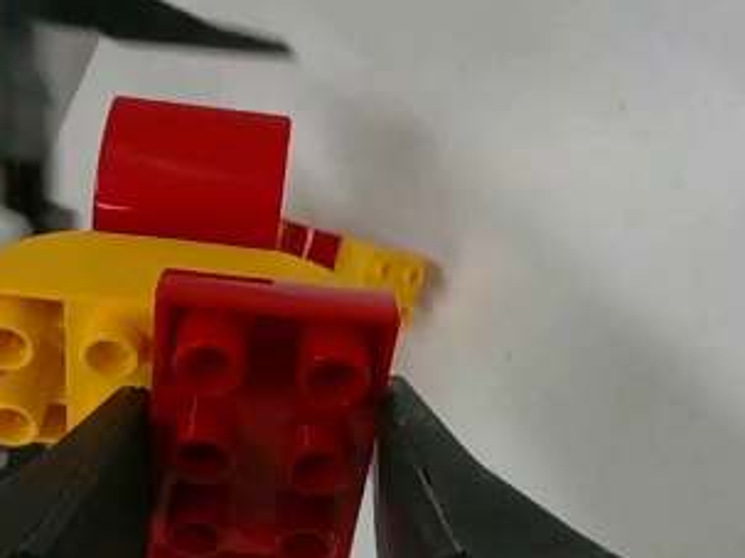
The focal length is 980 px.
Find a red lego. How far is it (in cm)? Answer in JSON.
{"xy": [271, 367], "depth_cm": 13.1}
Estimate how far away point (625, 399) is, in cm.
33.9
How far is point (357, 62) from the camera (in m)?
0.488
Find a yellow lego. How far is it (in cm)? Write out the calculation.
Pixel: (362, 266)
Opposite edges: (335, 265), (419, 293)
Apparent span = sqrt((419 - 335)^2 + (293 - 265)^2) = 89 px
Physical span ≈ 3.8 cm
Distance from the camera = focal length * physical span / apparent span = 980 * 3.8 / 89 = 41.8 cm
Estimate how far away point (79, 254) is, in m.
0.163
